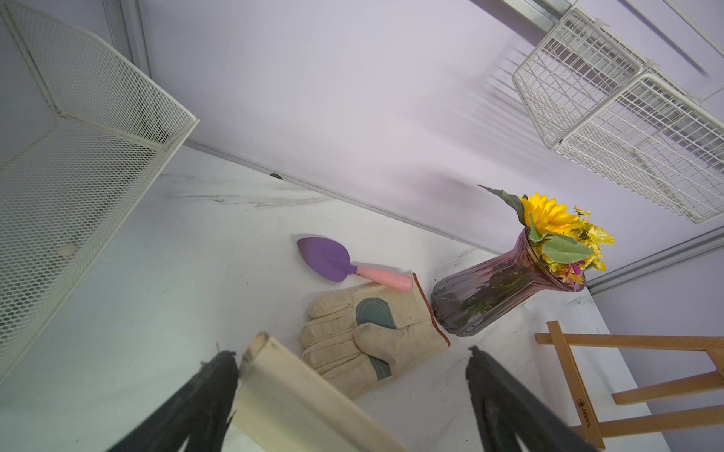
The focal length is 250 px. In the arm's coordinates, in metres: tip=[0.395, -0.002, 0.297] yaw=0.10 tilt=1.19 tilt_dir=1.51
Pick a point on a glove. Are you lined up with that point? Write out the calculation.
Glove: at (368, 344)
Spot straight below the gripper: (263, 420)
Gap right in the image ≈ 0.126 m
Gap up in the image ≈ 0.088 m
Image right, in the arm's axes = (cos(yaw), sin(yaw)) = (cos(0.10), sin(0.10)) = (0.995, 0.100)
Image up, in the arm's axes = (-sin(yaw), cos(yaw)) = (-0.100, 0.995)
Move = gap right × image right + gap up × image up = 0.126 × (0.995, 0.100) + 0.088 × (-0.100, 0.995) = (0.117, 0.100) m
New position = tip + move = (0.395, -0.002) + (0.117, 0.100) = (0.512, 0.098) m
Distance to move = √(0.117² + 0.100²) = 0.154 m
Lined up (within 0.02 m)? 0.154 ≥ 0.02, so no
